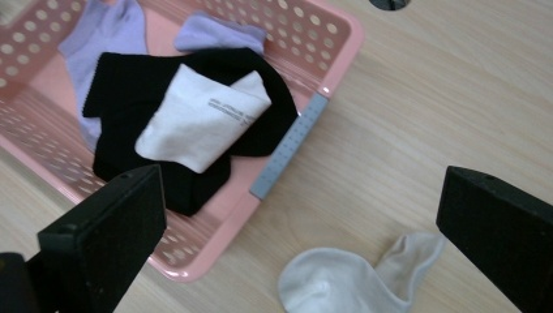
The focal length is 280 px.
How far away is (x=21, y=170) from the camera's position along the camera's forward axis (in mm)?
269

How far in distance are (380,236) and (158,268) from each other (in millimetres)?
173

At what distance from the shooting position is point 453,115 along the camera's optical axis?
265mm

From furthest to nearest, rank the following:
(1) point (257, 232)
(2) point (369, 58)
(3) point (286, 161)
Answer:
1. (2) point (369, 58)
2. (1) point (257, 232)
3. (3) point (286, 161)

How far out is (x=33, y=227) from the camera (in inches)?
9.97

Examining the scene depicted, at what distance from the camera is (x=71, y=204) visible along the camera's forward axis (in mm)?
257

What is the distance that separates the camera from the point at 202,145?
8.85 inches

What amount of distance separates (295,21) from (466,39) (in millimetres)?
186

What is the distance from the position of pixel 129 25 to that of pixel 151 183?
0.29 metres

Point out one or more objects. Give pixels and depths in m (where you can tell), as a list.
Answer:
- white sock [339, 281]: 0.229 m
- pink basket [339, 39]

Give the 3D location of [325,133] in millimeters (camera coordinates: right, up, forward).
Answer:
(46, 21, 265)

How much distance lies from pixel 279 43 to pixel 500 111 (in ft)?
0.71

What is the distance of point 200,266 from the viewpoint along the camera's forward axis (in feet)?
0.52

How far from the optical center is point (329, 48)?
0.773 ft

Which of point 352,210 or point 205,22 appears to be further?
point 205,22

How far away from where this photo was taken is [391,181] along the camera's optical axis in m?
0.25

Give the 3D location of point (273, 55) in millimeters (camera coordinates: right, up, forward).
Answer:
(-3, 101, 284)

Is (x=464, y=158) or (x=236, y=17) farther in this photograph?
(x=236, y=17)
